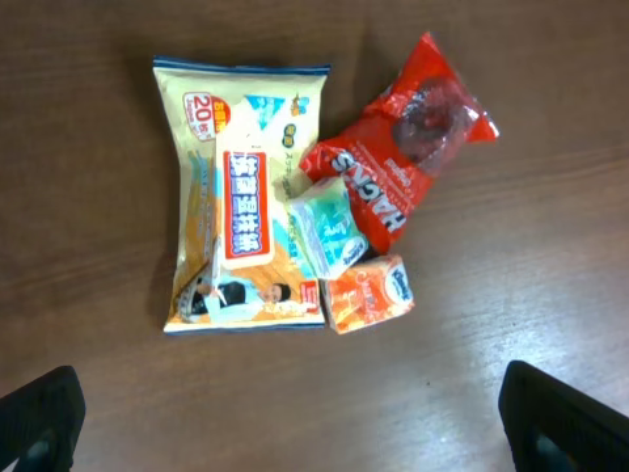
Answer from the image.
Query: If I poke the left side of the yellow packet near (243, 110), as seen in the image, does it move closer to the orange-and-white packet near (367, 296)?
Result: Yes.
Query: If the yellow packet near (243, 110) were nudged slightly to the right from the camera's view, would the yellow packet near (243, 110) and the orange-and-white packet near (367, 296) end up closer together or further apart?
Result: Closer together.
